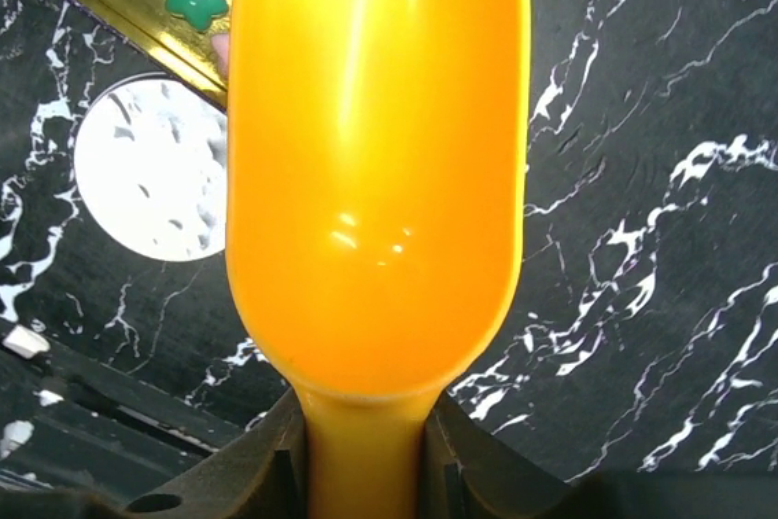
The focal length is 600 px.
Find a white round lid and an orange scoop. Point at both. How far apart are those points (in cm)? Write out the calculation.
White round lid: pixel (151, 169), depth ≈ 26.4 cm
Orange scoop: pixel (376, 183), depth ≈ 11.5 cm
Offset in the image plane ≈ 10.7 cm
Depth offset = 26.4 - 11.5 = 14.9 cm
Total distance = sqrt(offset in the image plane^2 + depth offset^2) = sqrt(10.7^2 + 14.9^2) = 18.3 cm
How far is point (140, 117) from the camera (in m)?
0.254
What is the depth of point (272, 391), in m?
0.335
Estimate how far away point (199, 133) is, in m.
0.260
